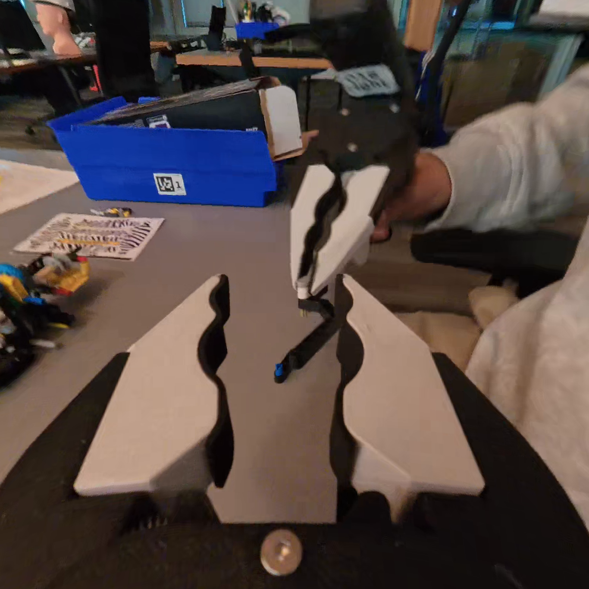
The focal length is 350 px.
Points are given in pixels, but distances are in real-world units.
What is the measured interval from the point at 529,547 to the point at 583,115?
382mm

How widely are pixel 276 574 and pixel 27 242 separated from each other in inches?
19.53

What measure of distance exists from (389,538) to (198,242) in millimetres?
412

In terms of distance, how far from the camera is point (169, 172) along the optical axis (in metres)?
0.482

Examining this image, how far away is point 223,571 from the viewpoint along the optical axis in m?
0.046

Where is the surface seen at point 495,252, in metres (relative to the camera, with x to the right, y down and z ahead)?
(0.216, -0.044, 0.384)

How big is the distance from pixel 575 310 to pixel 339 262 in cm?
13.9

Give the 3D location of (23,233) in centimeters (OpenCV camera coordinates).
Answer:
(-34.0, -7.6, 43.2)

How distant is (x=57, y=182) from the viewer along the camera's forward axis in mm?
566

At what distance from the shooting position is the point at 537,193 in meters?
0.324

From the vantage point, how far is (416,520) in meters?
0.062

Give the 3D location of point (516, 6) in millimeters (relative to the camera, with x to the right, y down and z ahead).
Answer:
(2618, -3396, 4398)

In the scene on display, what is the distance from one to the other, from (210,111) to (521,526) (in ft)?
1.732

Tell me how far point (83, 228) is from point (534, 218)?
51.0 centimetres

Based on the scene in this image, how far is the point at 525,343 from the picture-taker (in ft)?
0.761

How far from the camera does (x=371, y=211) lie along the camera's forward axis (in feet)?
0.788

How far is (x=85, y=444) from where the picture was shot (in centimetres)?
6.7

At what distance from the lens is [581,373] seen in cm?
17.8
